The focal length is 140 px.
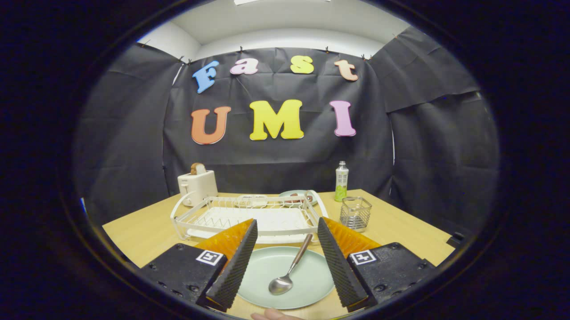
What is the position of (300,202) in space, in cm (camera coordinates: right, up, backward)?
(4.4, -17.8, -54.6)

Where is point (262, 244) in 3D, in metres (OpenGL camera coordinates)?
(-0.068, -0.232, -0.301)

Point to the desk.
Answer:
[142,231]

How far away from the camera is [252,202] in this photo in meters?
0.58

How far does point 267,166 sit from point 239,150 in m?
0.21

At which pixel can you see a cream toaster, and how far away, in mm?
(197, 186), 515 mm

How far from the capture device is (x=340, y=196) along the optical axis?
2.042 ft

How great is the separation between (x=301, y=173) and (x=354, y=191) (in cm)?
35.2

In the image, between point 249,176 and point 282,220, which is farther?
point 249,176

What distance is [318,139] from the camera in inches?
35.03

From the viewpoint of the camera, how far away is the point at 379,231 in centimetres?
31.3

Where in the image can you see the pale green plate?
(311,284)

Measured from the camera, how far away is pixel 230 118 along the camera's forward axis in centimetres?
84.7

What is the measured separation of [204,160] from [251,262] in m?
0.83

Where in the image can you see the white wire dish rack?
[249,215]

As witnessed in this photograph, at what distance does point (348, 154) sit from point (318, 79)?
67.8 centimetres

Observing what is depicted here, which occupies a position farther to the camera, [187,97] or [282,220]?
[187,97]

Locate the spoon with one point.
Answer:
(289, 271)

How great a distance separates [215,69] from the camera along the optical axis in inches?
31.18

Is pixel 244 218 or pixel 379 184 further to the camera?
pixel 379 184

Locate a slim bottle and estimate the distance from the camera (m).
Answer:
(341,181), 0.617 m

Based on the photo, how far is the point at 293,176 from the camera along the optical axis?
892 millimetres

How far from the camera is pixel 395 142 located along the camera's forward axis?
0.85 meters
